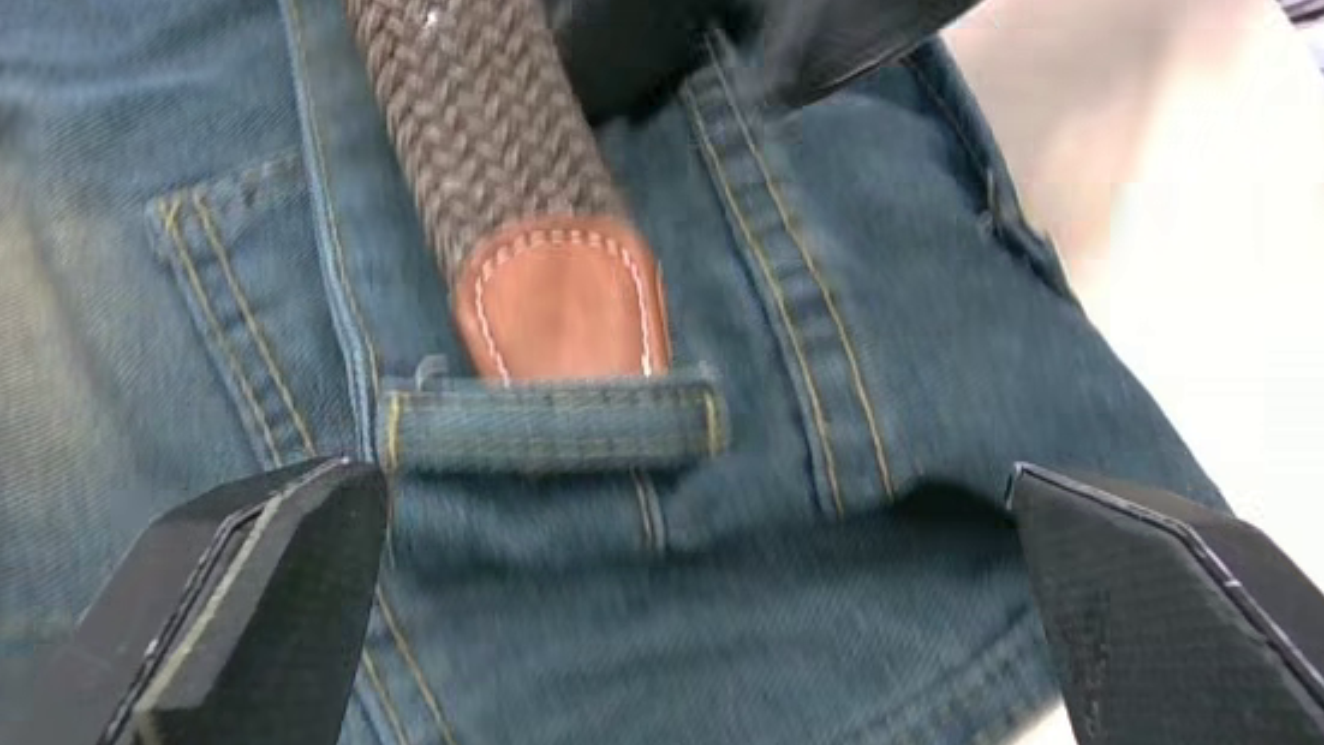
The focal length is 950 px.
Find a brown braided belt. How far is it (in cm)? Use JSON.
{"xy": [549, 270], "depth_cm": 15.2}
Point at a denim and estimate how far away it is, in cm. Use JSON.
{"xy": [705, 621], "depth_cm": 14.5}
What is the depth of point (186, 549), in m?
0.071
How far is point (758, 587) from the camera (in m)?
0.147
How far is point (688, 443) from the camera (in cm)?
14.6
